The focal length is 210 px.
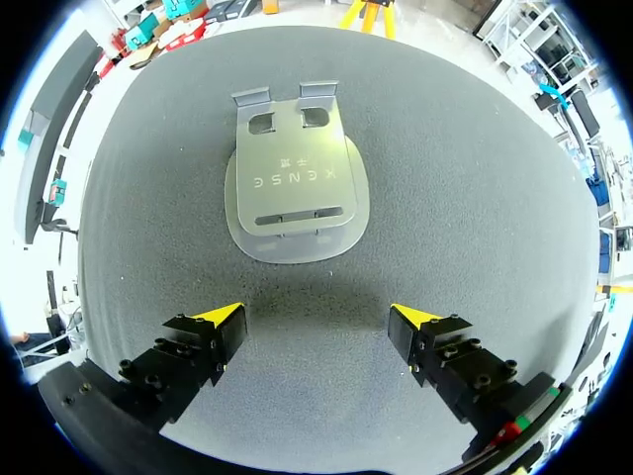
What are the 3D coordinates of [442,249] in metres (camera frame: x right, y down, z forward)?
(0.081, 0.011, 0.118)

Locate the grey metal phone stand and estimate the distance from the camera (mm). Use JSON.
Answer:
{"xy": [298, 178], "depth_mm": 98}

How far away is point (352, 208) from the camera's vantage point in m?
0.10

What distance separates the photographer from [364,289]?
11.4cm

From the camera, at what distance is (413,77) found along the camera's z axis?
0.422 feet

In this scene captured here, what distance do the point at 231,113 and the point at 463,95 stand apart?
0.20m

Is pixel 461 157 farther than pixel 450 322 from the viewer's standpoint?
Yes

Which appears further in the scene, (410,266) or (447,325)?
(410,266)

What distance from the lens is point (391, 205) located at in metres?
0.12

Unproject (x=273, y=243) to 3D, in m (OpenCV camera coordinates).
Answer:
(-0.025, 0.006, 0.113)

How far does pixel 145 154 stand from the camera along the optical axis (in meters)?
0.11

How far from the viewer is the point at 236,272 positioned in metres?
0.11

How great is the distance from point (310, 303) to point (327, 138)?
9.0 centimetres

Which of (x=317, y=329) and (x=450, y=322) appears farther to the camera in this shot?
(x=317, y=329)

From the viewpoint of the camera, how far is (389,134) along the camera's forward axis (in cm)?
12.2

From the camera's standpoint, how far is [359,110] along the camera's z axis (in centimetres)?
12.3

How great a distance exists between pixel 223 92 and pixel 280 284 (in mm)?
144

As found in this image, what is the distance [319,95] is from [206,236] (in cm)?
10.5
